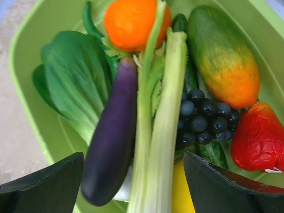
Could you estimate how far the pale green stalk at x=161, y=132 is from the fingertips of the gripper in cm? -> about 4.9 centimetres
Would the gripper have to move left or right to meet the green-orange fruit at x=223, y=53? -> right
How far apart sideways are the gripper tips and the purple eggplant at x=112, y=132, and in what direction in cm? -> left by 2.1 centimetres
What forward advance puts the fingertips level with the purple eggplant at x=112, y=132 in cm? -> about 4.9 centimetres
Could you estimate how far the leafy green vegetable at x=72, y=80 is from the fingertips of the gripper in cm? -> about 14.0 centimetres
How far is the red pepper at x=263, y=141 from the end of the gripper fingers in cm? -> about 12.8 centimetres
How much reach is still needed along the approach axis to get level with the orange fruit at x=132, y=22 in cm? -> about 13.5 centimetres
